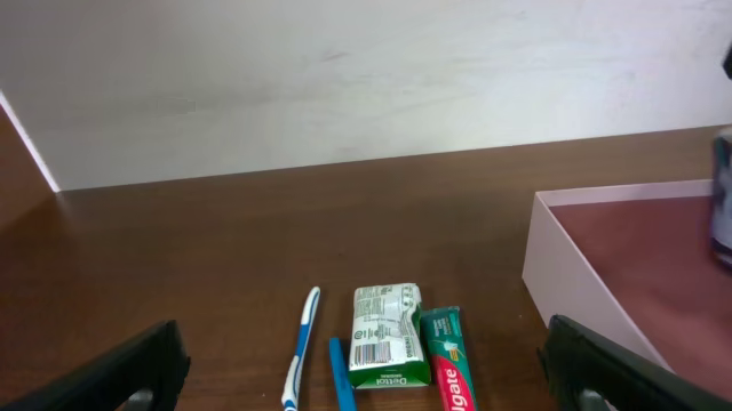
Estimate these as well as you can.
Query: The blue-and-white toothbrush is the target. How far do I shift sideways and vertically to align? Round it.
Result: 2 inches to the left, 6 inches down
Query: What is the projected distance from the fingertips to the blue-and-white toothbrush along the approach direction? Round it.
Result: About 4 inches
